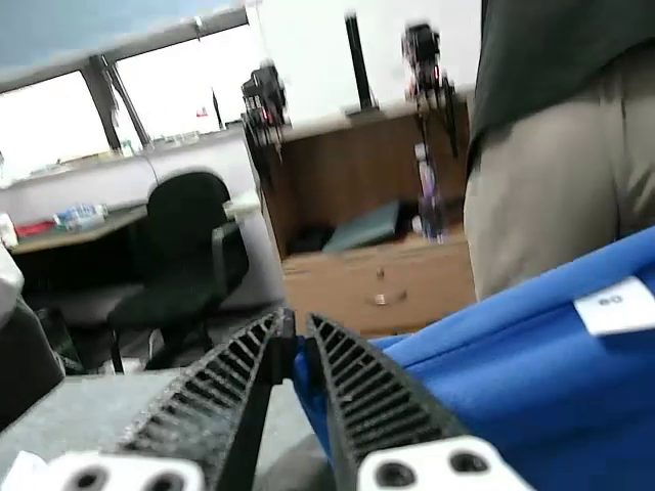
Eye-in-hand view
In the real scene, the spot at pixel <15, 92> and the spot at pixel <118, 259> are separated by 105.1 cm, point to point.
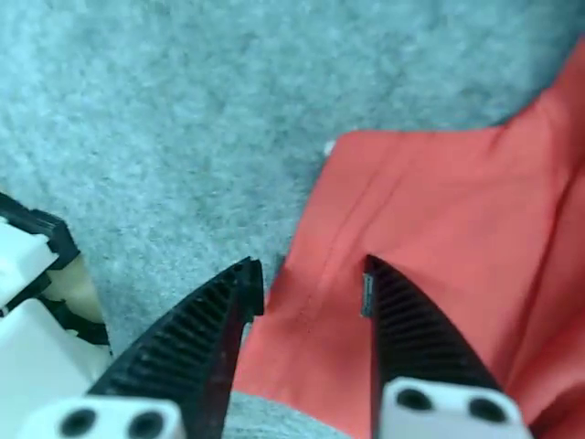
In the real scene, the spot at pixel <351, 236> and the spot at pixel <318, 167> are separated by 2.1 cm, point to point.
